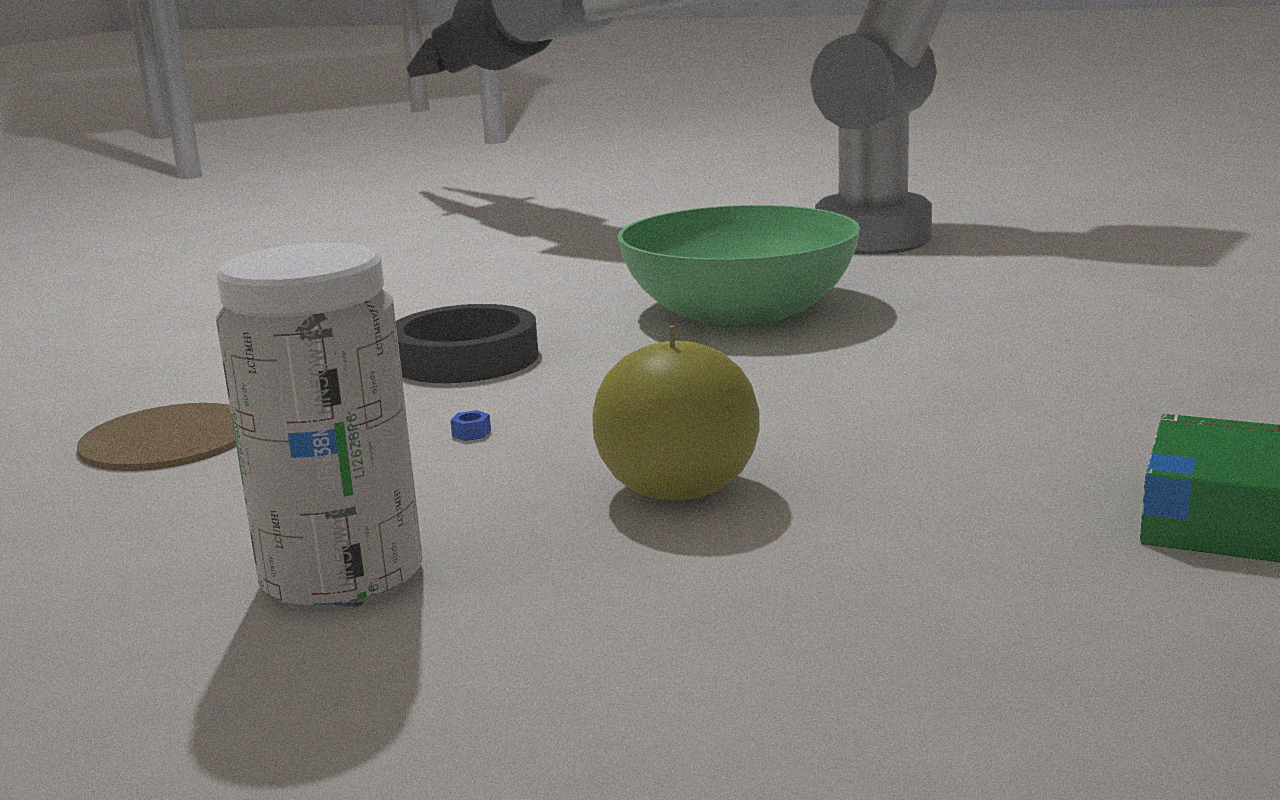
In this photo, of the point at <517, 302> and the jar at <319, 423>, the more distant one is the point at <517, 302>.
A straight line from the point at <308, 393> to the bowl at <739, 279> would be 40 cm long.
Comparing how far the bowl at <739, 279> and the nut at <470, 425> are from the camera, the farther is the bowl.
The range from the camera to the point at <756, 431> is 65 cm.
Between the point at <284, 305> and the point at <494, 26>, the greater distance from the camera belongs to the point at <494, 26>.
